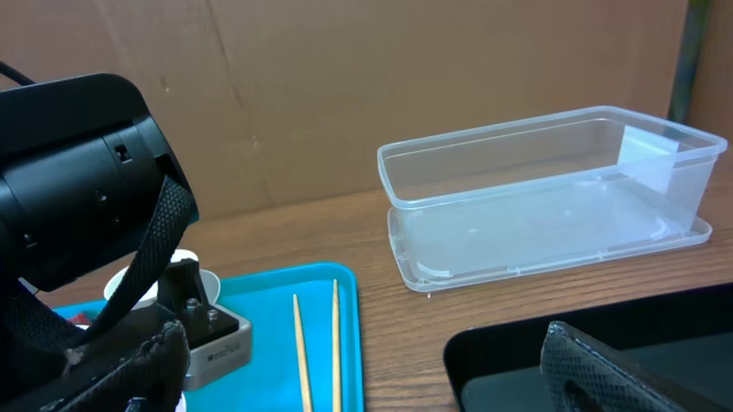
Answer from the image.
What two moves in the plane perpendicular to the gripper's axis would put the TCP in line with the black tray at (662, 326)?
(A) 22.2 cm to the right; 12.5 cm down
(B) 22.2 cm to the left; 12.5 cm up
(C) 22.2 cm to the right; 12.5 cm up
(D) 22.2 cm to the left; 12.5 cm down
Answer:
A
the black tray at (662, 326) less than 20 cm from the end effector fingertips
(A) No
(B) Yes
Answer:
A
